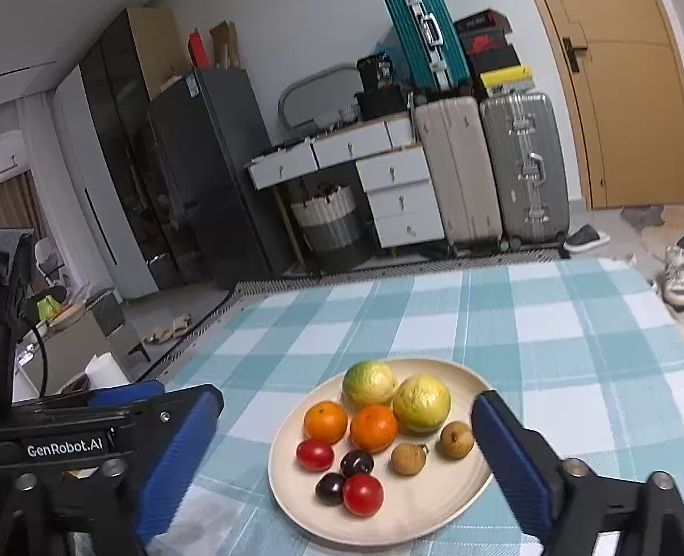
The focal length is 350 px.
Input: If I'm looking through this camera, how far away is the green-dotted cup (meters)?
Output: Not in view.
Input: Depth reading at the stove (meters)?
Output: Stove not found.
Input: Point to the round cream plate, then give the depth in meters.
Output: x=419, y=527, 0.202 meters
